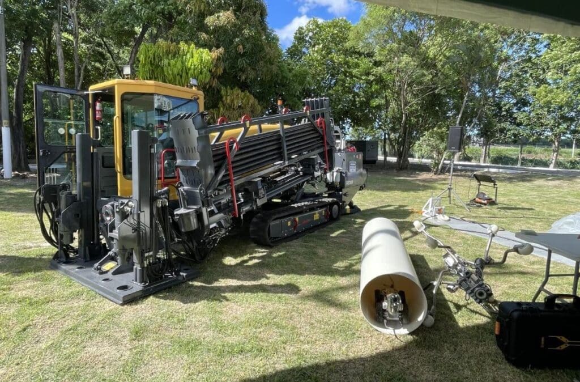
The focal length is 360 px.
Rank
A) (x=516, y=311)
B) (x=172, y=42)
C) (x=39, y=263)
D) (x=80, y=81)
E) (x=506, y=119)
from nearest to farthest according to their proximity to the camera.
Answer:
(x=516, y=311), (x=39, y=263), (x=172, y=42), (x=80, y=81), (x=506, y=119)

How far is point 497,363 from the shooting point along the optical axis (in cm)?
268

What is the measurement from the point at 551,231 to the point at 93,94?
7783 millimetres

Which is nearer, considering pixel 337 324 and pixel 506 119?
pixel 337 324

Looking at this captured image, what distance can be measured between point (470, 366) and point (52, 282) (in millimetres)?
4137

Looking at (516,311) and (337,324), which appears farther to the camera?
(337,324)

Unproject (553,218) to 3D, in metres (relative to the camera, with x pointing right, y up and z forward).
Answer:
(6.00, -0.62, 8.10)

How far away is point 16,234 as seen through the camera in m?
5.67

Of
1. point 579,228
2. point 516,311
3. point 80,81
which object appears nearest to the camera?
point 516,311

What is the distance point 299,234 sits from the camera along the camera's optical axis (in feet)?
19.3

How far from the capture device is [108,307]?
11.1 feet

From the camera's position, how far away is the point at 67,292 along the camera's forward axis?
3.66 meters

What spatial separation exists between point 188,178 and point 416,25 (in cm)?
1542

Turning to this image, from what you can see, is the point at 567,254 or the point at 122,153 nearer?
the point at 567,254

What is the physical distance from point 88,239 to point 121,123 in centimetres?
146

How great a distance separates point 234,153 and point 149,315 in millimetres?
2112

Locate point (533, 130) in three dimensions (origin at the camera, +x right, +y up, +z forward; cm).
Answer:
(1718, 425, 2511)

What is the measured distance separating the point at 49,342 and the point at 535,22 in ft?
13.6

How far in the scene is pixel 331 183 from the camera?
22.9 feet

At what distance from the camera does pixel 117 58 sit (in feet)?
59.2

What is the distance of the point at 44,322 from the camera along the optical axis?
311 cm

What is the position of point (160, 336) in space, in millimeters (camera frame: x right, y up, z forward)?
(-1070, -1196, 2934)

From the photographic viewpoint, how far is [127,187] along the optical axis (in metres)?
4.52
